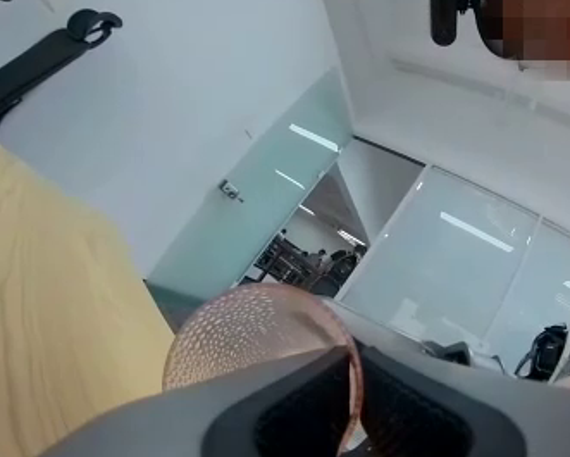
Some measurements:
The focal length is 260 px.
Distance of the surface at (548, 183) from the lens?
149.7 centimetres
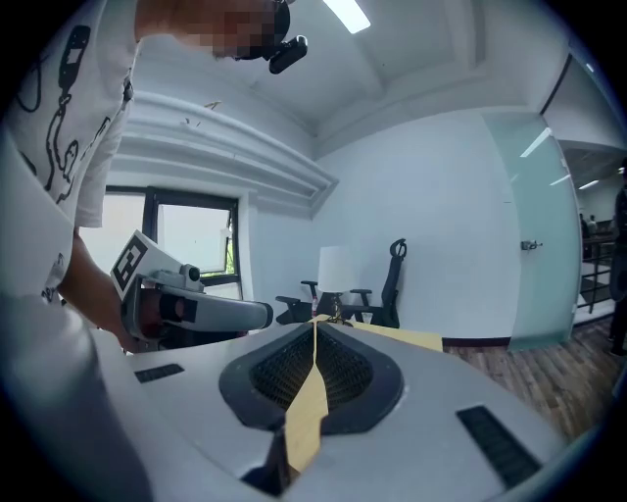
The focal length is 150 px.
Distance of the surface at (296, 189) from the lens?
196.7 centimetres
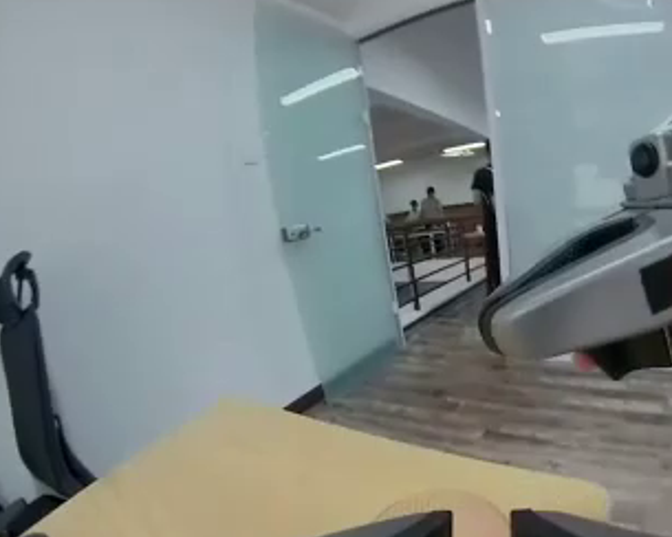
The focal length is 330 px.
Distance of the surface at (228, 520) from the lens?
28.8 centimetres
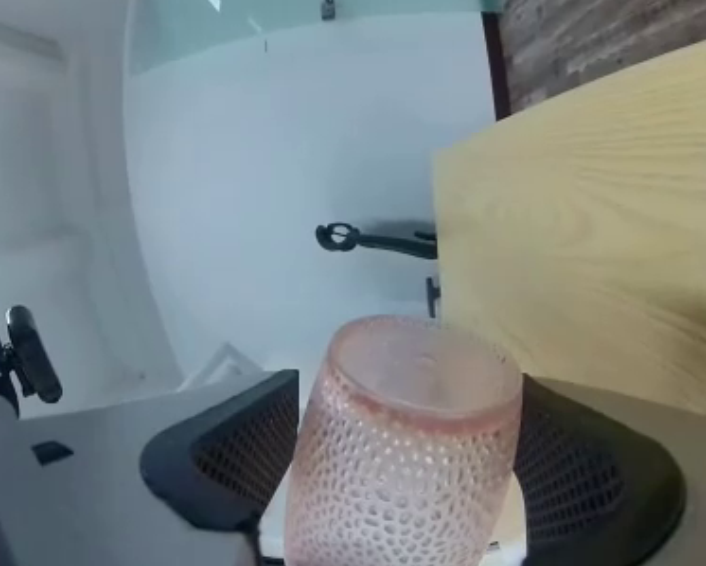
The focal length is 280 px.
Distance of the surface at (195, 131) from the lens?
149.8 centimetres
